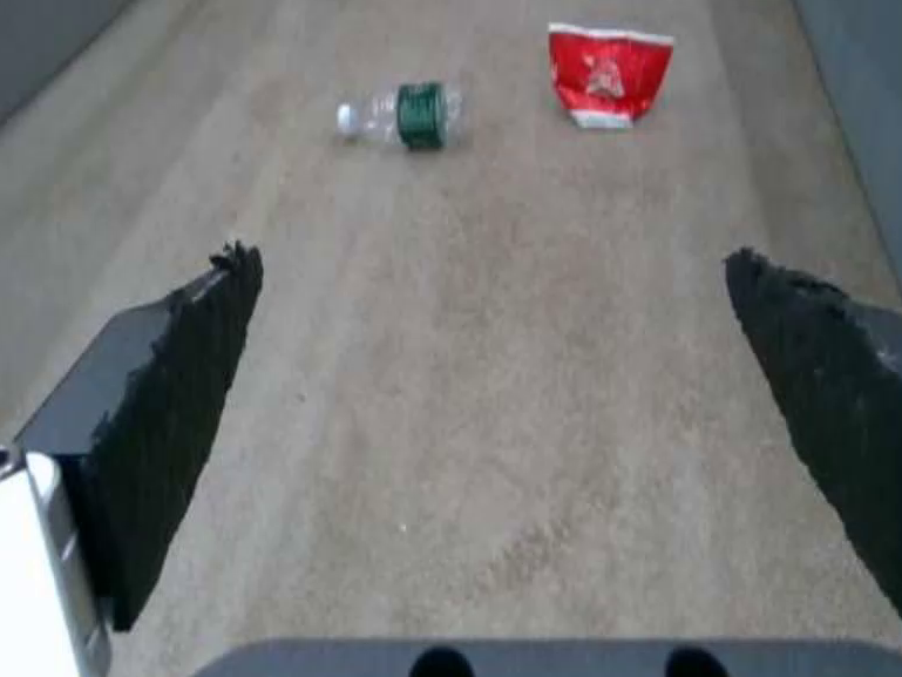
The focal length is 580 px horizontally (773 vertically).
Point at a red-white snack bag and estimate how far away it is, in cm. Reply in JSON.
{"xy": [607, 70], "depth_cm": 74.8}
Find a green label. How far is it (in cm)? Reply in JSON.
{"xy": [419, 100], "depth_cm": 73.8}
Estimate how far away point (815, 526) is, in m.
0.448
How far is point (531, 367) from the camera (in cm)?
55.8
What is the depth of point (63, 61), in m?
1.001
